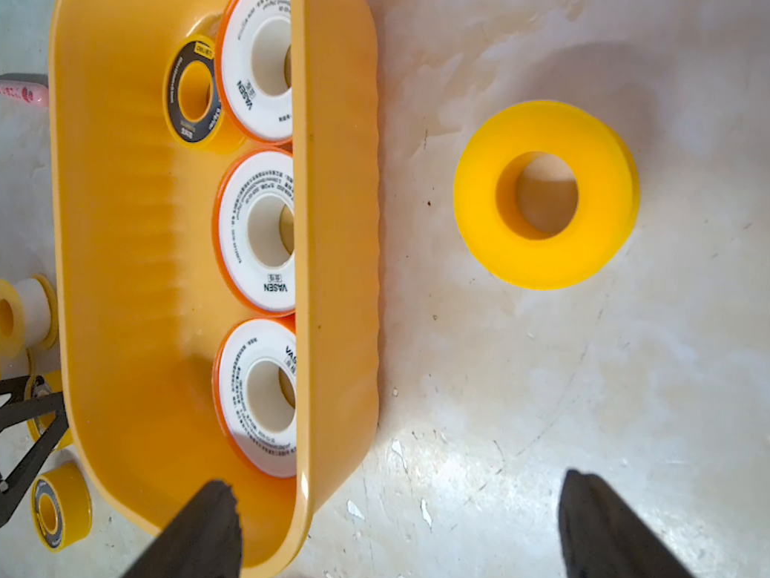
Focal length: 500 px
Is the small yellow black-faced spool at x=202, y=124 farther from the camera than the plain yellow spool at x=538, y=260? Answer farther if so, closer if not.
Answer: farther
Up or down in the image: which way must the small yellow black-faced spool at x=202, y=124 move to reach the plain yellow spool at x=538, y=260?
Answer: down
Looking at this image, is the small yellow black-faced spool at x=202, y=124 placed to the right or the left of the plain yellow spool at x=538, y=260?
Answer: left
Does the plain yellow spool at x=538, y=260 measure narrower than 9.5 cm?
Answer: Yep
